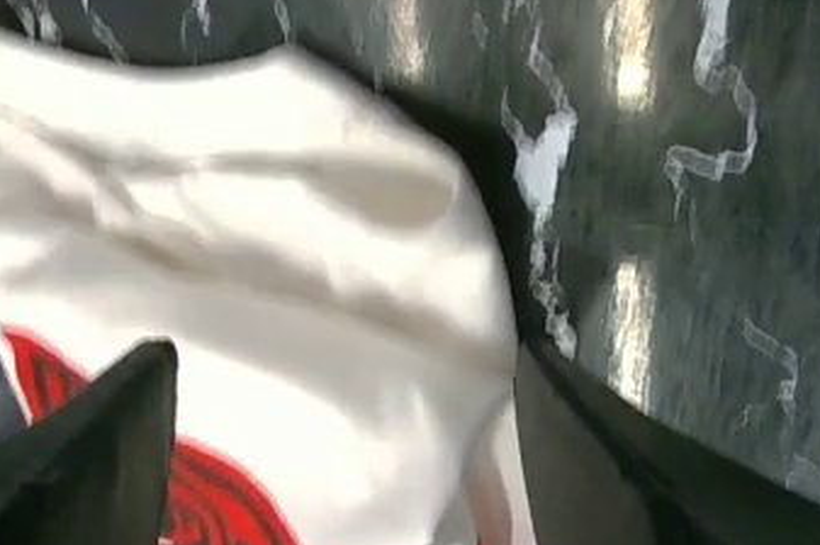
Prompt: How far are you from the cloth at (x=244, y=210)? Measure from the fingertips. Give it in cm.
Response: 13.9 cm

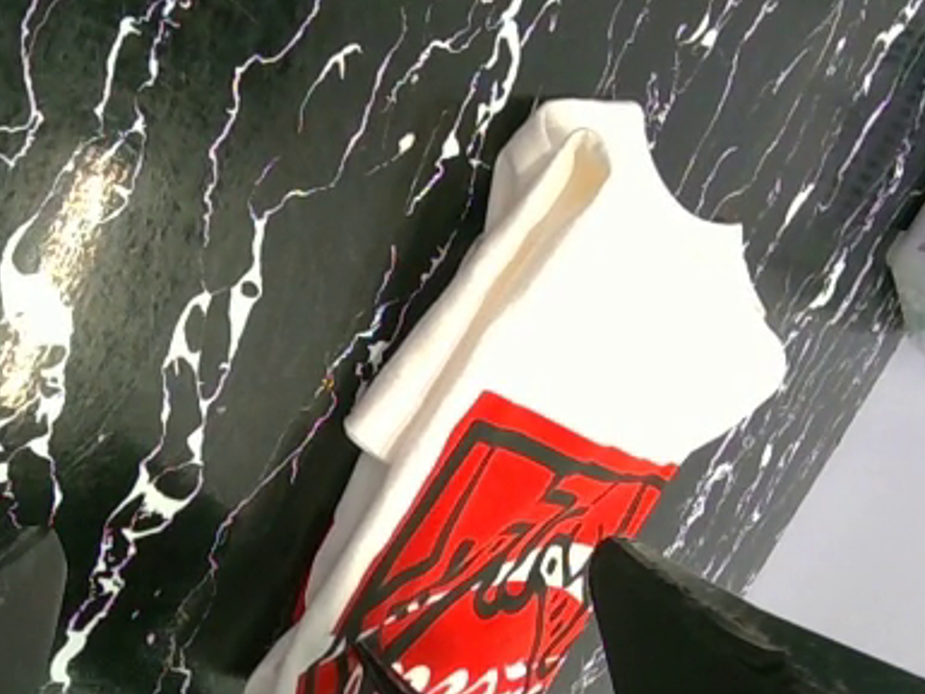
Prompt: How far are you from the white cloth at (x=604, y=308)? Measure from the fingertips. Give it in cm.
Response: 20.9 cm

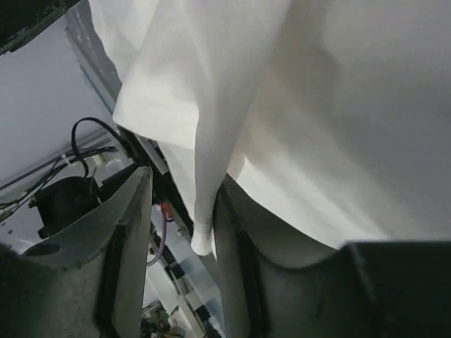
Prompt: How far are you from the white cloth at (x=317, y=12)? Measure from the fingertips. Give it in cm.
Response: 7.9 cm

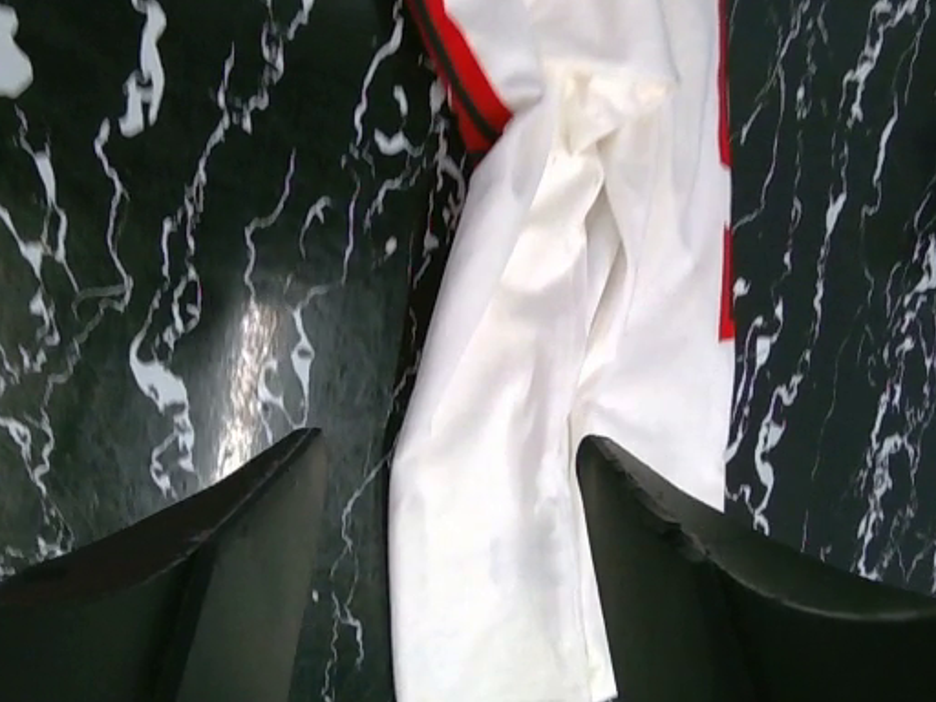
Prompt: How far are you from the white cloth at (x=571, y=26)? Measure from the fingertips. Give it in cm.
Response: 26.8 cm

